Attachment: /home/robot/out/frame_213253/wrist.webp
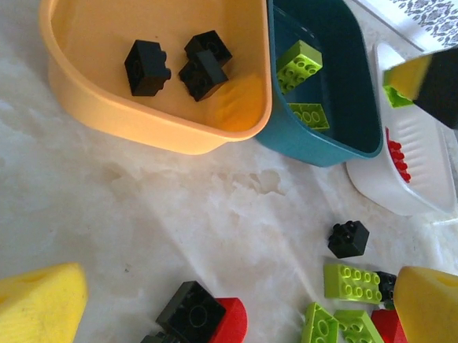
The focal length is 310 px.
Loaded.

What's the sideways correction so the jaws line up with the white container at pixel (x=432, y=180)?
right 27.2 centimetres
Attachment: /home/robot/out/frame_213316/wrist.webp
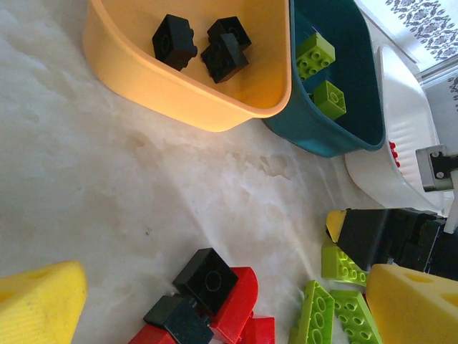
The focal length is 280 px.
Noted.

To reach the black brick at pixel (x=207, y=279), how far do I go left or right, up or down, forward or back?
left 1.2 centimetres / down 7.5 centimetres / forward 7.0 centimetres
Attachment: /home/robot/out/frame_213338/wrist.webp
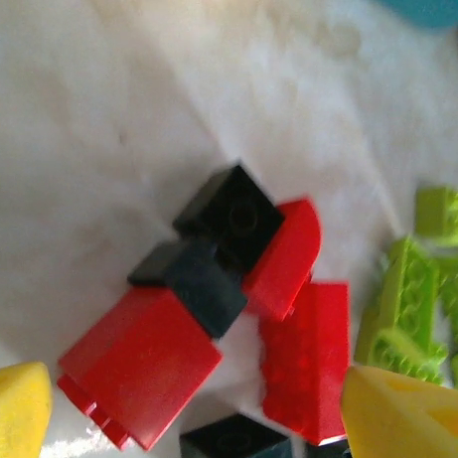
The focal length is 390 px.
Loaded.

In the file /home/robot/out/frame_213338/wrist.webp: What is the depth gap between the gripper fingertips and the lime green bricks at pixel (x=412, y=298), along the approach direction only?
~11.0 centimetres
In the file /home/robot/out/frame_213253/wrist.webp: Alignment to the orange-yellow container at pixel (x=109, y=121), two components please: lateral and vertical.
left 8.5 centimetres / up 1.1 centimetres
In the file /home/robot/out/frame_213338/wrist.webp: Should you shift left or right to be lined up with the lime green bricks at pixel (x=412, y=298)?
right
